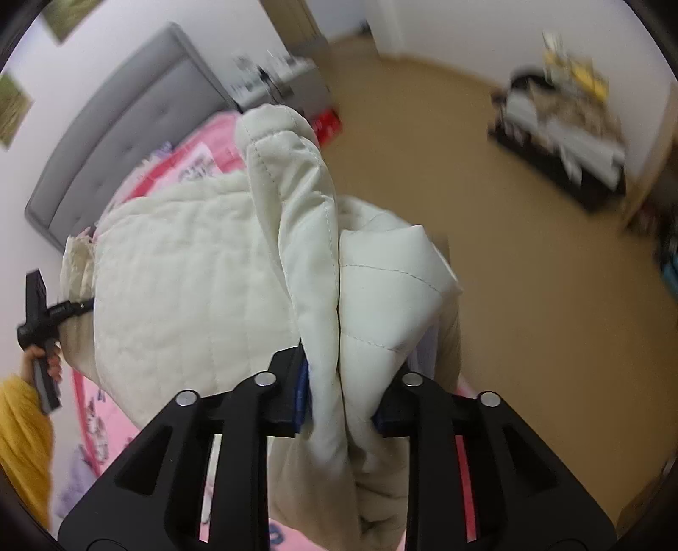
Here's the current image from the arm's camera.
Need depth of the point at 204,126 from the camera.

1.010m.

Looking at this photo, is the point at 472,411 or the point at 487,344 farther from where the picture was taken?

The point at 487,344.

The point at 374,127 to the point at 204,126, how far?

0.913m.

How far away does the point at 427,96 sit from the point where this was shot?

1.304m.

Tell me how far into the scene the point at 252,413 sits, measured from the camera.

0.063m.

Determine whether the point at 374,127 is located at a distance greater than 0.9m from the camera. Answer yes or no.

Yes.

